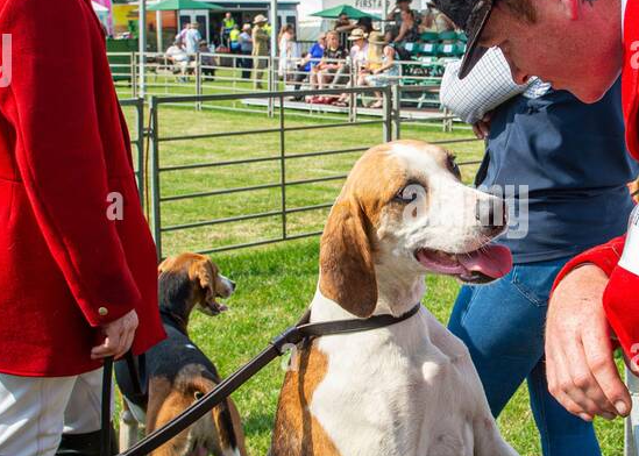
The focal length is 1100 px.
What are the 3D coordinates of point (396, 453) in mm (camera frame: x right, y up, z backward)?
(169, -497, -2418)

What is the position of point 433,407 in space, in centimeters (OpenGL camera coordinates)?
(26, -41, -251)

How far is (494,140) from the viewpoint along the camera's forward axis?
11.8 feet

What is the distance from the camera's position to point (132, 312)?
3476mm

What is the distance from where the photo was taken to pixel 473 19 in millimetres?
1483

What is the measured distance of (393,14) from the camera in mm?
28507

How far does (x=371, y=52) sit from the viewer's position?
85.4 feet

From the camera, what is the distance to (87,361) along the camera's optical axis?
3.49 m

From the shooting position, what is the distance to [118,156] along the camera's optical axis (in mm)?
3533

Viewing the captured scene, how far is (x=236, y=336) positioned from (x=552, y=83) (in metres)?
6.00

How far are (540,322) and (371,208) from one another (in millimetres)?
1073

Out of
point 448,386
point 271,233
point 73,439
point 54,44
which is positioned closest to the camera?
point 448,386

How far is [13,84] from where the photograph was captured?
3.16 m

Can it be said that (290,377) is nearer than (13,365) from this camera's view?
Yes

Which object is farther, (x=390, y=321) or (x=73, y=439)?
(x=73, y=439)

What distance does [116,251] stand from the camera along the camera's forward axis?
332cm

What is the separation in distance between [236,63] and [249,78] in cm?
527

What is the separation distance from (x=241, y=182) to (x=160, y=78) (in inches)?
939

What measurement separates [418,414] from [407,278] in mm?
333

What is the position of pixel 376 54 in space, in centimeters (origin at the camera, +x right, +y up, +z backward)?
(135, 406, -2594)

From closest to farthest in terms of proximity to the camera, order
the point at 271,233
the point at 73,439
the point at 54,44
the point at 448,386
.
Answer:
the point at 448,386 < the point at 54,44 < the point at 73,439 < the point at 271,233

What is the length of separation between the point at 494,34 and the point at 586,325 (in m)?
0.45

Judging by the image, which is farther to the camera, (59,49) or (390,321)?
(59,49)
